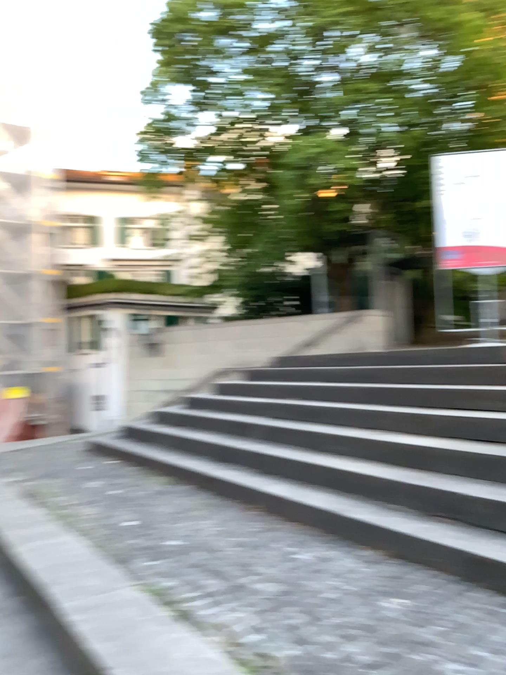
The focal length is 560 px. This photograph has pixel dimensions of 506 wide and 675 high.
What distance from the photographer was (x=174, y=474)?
4863 millimetres

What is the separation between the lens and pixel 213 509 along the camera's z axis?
146 inches

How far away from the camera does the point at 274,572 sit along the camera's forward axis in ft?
8.46

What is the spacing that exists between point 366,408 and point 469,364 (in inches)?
37.3

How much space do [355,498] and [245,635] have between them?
1.52 meters

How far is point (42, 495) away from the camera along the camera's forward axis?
4.33 m

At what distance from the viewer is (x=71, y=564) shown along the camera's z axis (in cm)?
288

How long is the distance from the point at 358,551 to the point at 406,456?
990 mm

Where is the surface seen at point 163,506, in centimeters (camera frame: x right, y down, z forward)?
(-60, 119, 383)

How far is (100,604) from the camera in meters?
2.34

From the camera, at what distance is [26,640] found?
234 cm

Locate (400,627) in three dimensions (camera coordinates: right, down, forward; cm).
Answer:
(53, 106, 201)

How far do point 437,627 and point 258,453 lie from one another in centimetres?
276

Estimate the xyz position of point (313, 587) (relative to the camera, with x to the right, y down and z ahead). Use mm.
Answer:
(261, 1091, 2391)

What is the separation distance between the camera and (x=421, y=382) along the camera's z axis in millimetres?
4816

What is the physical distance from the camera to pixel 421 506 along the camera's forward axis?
10.0ft
